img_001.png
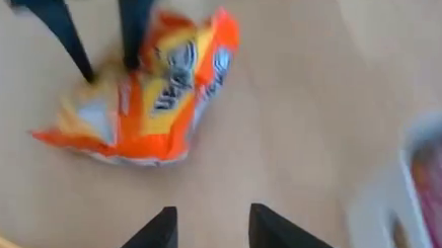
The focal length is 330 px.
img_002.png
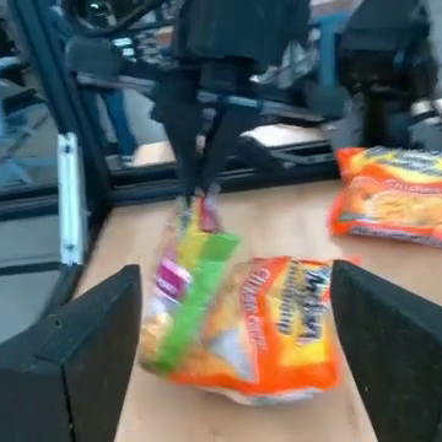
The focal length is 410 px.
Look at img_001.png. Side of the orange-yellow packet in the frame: left.
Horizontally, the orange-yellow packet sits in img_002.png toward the right.
